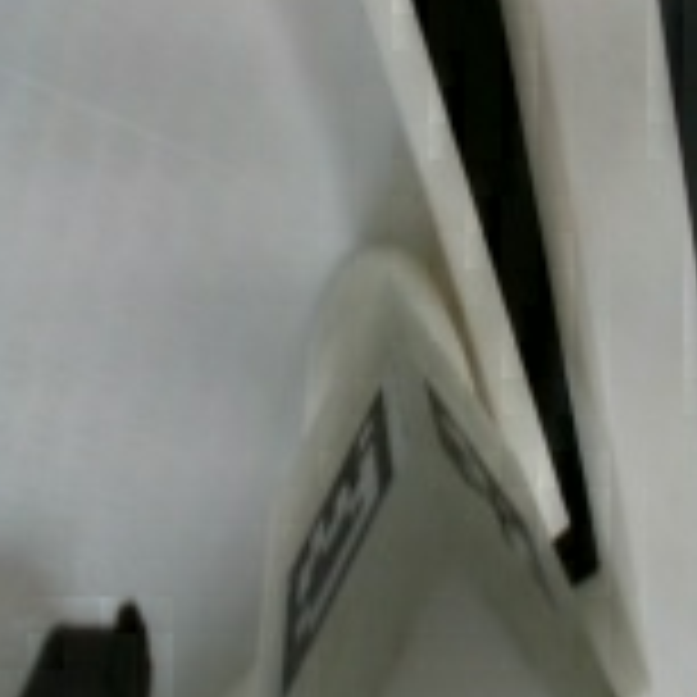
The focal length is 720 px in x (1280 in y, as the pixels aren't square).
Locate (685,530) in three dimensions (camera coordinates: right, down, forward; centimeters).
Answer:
(6.7, 2.0, 14.0)

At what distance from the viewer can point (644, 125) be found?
0.418 feet

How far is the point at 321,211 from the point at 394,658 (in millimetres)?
96

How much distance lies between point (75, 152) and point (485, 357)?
9.1 cm

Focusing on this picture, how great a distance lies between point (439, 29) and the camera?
0.495 feet

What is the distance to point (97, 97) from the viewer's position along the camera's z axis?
0.151 metres

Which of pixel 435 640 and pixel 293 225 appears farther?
pixel 293 225

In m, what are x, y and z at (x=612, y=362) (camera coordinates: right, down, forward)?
(0.050, 0.002, 0.134)

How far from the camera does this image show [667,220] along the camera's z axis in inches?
5.12

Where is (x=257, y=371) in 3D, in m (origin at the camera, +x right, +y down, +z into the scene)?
(-0.020, 0.003, 0.160)

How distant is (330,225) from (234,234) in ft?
0.067

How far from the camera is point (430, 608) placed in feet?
0.208

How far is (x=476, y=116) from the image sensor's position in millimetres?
154

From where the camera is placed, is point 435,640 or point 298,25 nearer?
point 435,640

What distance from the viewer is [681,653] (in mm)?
145

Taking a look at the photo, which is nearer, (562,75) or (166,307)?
(562,75)

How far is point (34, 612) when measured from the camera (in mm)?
167

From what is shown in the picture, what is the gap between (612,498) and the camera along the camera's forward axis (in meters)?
0.145

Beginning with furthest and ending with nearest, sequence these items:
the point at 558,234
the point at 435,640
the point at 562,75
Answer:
1. the point at 558,234
2. the point at 562,75
3. the point at 435,640

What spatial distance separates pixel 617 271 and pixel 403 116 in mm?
48

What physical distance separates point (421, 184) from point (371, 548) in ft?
0.268

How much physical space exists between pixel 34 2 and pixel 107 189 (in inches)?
0.96

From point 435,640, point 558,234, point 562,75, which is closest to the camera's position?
point 435,640
